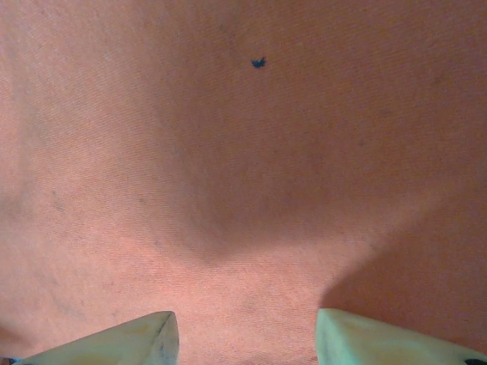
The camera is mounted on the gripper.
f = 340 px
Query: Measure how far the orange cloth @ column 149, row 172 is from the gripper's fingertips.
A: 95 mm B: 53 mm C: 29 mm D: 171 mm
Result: B
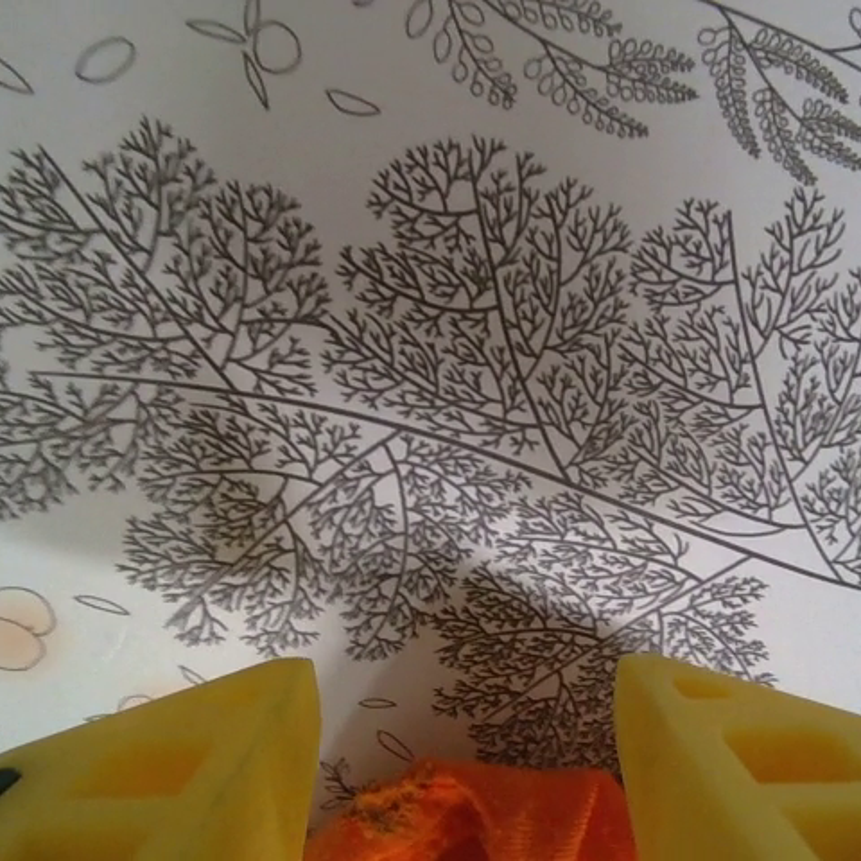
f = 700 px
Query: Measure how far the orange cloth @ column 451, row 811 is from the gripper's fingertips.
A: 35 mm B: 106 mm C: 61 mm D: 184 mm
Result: A
